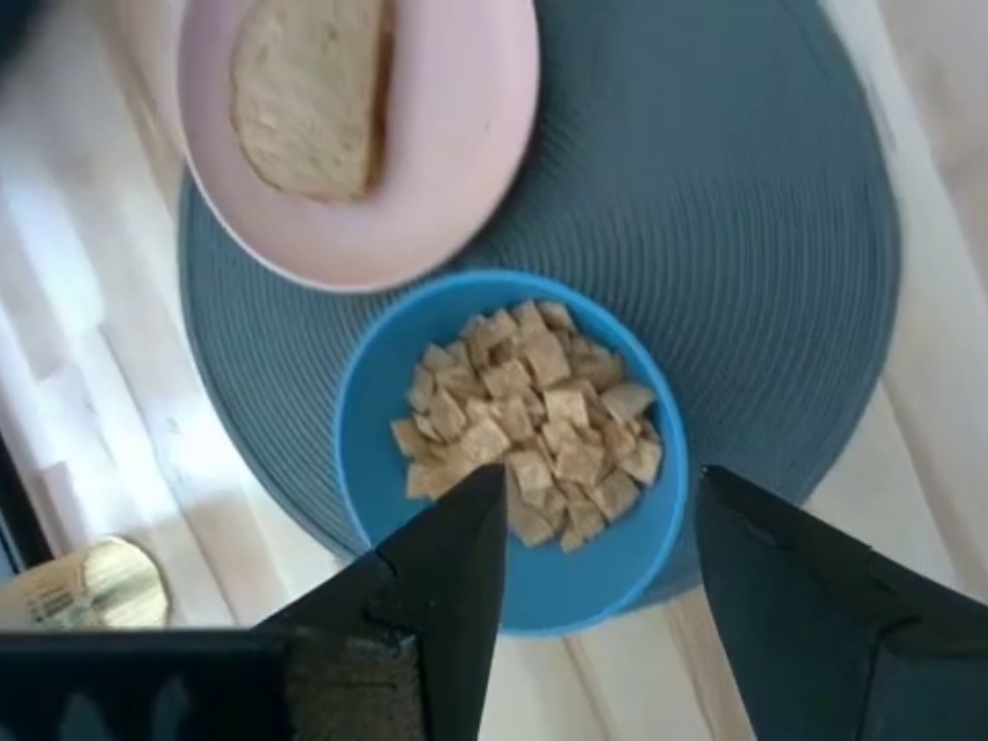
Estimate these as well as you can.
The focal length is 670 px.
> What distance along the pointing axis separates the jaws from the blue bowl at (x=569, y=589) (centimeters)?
14.3 cm
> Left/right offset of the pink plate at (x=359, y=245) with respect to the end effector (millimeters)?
102 mm to the left
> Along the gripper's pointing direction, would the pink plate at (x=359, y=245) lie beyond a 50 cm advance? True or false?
False
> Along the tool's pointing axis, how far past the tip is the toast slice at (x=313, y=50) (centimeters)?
25.2 cm
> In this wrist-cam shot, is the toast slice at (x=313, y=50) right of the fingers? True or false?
False
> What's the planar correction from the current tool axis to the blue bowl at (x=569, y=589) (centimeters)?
0.1 cm to the right; 12.9 cm down
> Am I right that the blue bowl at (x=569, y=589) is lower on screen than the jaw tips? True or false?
True
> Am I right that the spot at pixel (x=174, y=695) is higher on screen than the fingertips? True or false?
False
